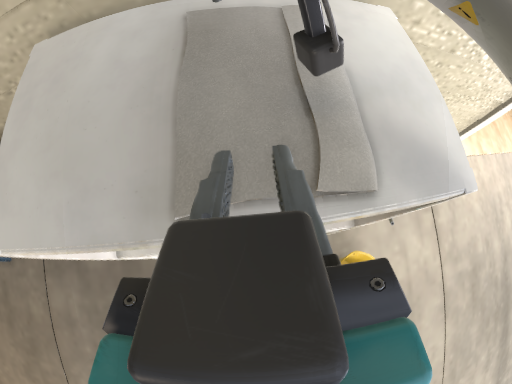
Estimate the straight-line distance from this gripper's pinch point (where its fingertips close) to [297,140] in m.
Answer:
0.078

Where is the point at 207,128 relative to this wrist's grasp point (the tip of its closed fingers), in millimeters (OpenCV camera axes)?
(-43, -37, 56)

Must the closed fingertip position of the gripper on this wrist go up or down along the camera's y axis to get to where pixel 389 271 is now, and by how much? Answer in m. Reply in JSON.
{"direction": "down", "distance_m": 0.045}

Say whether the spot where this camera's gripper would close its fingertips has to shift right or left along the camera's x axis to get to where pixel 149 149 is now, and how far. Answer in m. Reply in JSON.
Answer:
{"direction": "left", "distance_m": 0.100}

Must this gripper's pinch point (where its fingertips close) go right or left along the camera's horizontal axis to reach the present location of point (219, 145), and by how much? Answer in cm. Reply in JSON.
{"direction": "left", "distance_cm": 3.1}

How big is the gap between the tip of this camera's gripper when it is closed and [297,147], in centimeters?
7.4

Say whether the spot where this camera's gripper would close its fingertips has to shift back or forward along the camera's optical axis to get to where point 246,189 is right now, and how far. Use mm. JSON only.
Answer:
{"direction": "forward", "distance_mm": 45}

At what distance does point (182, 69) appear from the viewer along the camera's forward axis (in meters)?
0.240

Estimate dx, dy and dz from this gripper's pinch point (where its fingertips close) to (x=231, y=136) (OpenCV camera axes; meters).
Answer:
(-0.020, -0.029, 0.057)

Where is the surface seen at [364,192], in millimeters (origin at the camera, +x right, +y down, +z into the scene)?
(104, 0, 220)

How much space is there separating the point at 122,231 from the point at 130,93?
0.151 m

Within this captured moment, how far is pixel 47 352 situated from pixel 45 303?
0.386 metres

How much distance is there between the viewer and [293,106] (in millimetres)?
238

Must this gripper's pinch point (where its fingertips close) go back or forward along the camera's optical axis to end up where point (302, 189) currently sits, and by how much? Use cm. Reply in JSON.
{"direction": "back", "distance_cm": 5.4}

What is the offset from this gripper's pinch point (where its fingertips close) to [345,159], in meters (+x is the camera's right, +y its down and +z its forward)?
(0.086, -0.008, 0.052)

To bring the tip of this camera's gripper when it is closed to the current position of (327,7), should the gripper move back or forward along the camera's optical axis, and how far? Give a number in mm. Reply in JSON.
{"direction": "back", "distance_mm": 71}

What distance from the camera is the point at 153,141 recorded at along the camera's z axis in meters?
0.222

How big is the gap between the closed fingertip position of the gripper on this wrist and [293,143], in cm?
7.4

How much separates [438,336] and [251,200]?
1992mm

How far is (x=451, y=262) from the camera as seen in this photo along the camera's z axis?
1.381 metres
